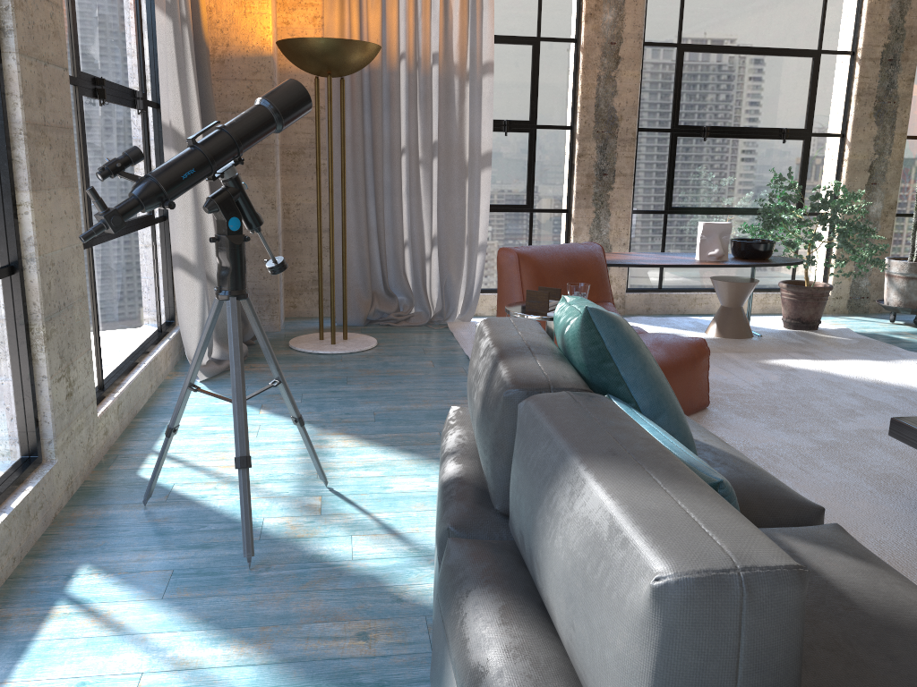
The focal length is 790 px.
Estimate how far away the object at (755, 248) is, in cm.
563.1
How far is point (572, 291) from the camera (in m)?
3.016
